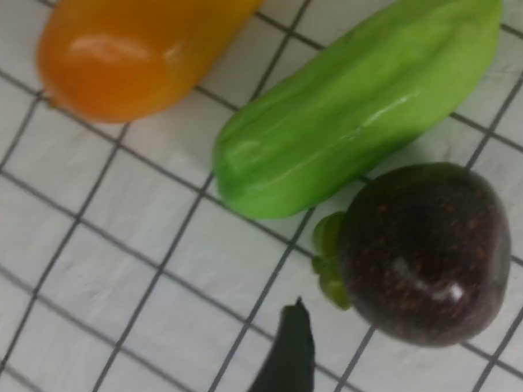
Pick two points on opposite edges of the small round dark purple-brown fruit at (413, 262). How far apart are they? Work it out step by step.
Actual span: about 6.3 cm
Opposite edges: (384, 333), (454, 164)
Span in pixels = sqrt((454 - 384)^2 + (333 - 164)^2) = 183 px
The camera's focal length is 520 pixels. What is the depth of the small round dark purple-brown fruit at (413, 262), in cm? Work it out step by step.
Distance from the camera = focal length * actual span / span in pixels = 520 * 6.3 / 183 = 17.9 cm
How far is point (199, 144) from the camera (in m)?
0.246
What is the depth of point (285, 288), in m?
0.235
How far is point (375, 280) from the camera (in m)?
0.177
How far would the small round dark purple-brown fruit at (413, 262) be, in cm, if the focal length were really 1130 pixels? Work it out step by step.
Distance from the camera = focal length * actual span / span in pixels = 1130 * 6.3 / 183 = 38.9 cm
